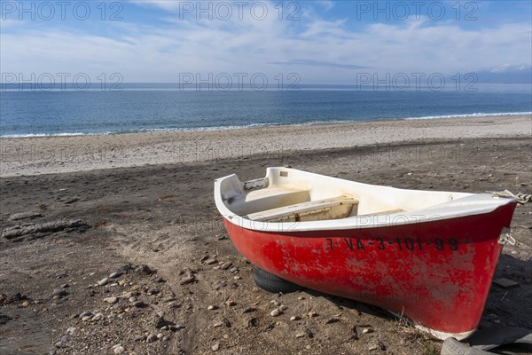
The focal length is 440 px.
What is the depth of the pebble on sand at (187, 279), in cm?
568.0
